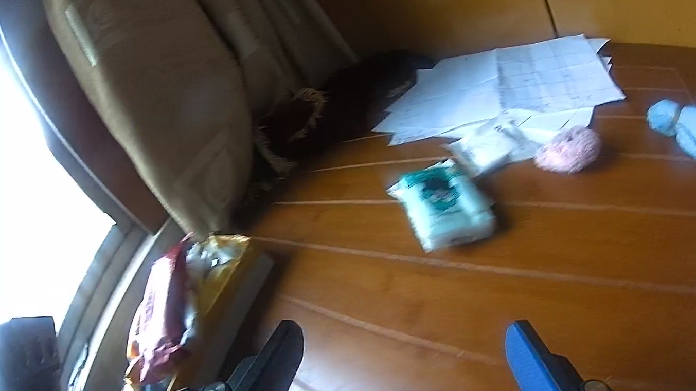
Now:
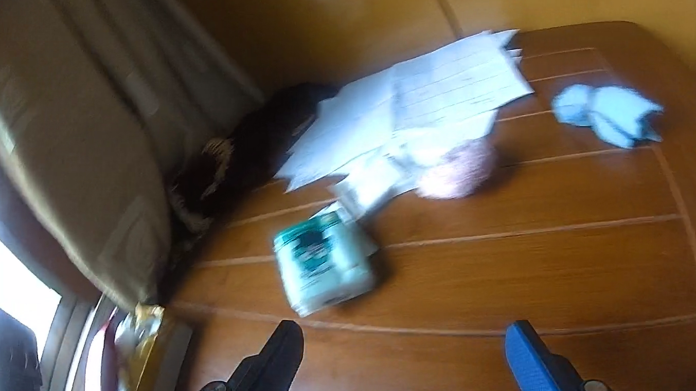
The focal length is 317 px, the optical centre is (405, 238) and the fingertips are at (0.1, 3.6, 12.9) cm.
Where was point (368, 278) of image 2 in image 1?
[491, 225]
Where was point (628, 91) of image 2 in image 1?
out of view
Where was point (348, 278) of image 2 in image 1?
[476, 221]
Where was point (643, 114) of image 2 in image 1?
out of view
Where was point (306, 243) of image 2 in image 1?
[432, 187]
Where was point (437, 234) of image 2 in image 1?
[551, 198]
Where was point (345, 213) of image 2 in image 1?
[462, 170]
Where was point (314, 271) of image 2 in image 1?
[443, 212]
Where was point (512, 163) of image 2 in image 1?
[612, 153]
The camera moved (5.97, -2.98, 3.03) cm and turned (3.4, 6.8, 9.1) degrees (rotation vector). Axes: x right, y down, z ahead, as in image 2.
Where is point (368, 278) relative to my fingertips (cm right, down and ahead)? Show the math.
Match in image 1: (491, 225)
Lens distortion: small
Without the rotation = (491, 225) rotated by (-3.4, -6.8, -9.1) degrees = (450, 234)
Parallax in x = 450 − 368 = 82 px
Pixels from centre = 450 − 405 = 45 px
Depth = (focal length × move right − pixels from centre × move ahead) ÷ parallax = (317 × 5.97 − 45 × 3.03) ÷ 82 = (1892.49 − 136.35) ÷ 82 = 1756.14 ÷ 82 = 21.4 cm
Right of the camera = (x − centre x) × depth ÷ focal length = (368 − 405) × 21.4 ÷ 317 = -2.5 cm
Down from the camera = (y − centre y) × depth ÷ focal length = (278 − 238) × 21.4 ÷ 317 = 2.7 cm
Offset = (right, down, depth) − fingertips = (-2.5, 2.7, 21.4) − (0.1, 3.6, 12.9) = (-2.6, -0.9, 8.5) cm
Is that point where the fingertips would close? no
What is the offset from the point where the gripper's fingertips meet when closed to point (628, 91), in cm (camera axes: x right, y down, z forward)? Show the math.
Match in image 1: out of view, so can't triangulate
Estimated depth ≈ 16.1 cm
Right of the camera ≈ 15.5 cm
Down from the camera ≈ -10.2 cm
Offset = (right, down, depth) − fingertips = (15.5, -10.2, 16.1) − (0.1, 3.6, 12.9) = (15.4, -13.8, 3.2) cm
Is that point where the fingertips would close? no
